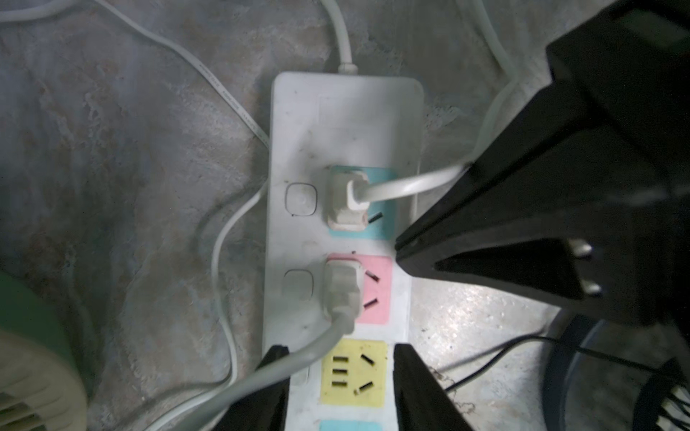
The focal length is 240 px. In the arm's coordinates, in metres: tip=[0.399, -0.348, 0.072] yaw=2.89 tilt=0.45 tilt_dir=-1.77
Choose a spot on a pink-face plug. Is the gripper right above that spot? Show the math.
Pink-face plug: at (342, 291)
Where the gripper would land: (343, 301)
Offset right in the image ≈ 0.000 m
Offset up in the image ≈ 0.020 m
Image right, in the arm's axes = (cos(yaw), sin(yaw)) = (cos(2.89), sin(2.89)) = (-0.969, 0.249)
Image up, in the arm's axes = (-sin(yaw), cos(yaw)) = (-0.249, -0.969)
Move = offset right * image right + offset up * image up = 0.000 * (-0.969, 0.249) + 0.020 * (-0.249, -0.969) = (-0.005, -0.019) m
Target = tip + move = (0.399, -0.348) + (-0.005, -0.019) = (0.394, -0.367) m
Length of the move = sqrt((-0.005)^2 + (-0.019)^2) = 0.01965 m
Lined up (within 0.02 m)? 0.01965 < 0.02, so yes
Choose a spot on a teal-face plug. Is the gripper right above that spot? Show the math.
Teal-face plug: at (345, 201)
Where the gripper would land: (343, 301)
Offset right in the image ≈ 0.002 m
Offset up in the image ≈ 0.057 m
Image right, in the arm's axes = (cos(yaw), sin(yaw)) = (cos(2.89), sin(2.89)) = (-0.969, 0.249)
Image up, in the arm's axes = (-sin(yaw), cos(yaw)) = (-0.249, -0.969)
Move = offset right * image right + offset up * image up = 0.002 * (-0.969, 0.249) + 0.057 * (-0.249, -0.969) = (-0.016, -0.055) m
Target = tip + move = (0.399, -0.348) + (-0.016, -0.055) = (0.383, -0.403) m
Length of the move = sqrt((-0.016)^2 + (-0.055)^2) = 0.057 m
Lined up (within 0.02 m)? 0.057 >= 0.02, so no
